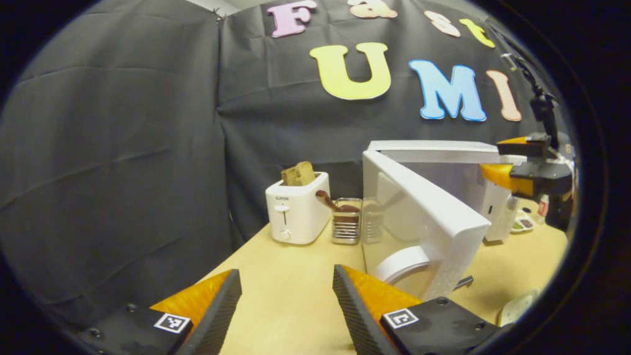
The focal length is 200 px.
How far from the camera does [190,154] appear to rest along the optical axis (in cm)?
67.7

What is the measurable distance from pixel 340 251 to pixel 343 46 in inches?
36.48

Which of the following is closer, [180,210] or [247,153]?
[180,210]

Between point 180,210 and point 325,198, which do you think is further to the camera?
point 180,210

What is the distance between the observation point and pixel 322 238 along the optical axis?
55.7cm

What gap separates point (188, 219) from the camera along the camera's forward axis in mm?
648

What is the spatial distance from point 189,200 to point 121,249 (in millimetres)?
363

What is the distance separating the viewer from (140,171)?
463mm

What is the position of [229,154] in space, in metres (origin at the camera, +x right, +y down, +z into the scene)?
(-0.402, -0.129, 0.868)

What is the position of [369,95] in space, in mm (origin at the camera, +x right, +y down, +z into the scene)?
(239, -388, 749)

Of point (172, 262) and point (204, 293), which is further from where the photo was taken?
point (172, 262)

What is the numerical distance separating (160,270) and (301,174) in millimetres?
652

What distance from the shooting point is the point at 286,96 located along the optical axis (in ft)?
2.629

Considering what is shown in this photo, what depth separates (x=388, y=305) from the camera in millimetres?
80

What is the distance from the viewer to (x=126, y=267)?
34.9cm

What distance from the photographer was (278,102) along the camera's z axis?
31.88 inches

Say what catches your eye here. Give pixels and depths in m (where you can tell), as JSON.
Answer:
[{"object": "curved white handle", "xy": [404, 262]}, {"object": "pale wooden table", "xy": [283, 329], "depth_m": 0.233}, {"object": "glossy white toaster", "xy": [297, 207], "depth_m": 0.489}, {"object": "white microwave oven", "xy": [444, 168]}, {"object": "small clear square container", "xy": [346, 220]}]

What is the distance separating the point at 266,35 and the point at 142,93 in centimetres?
68.1
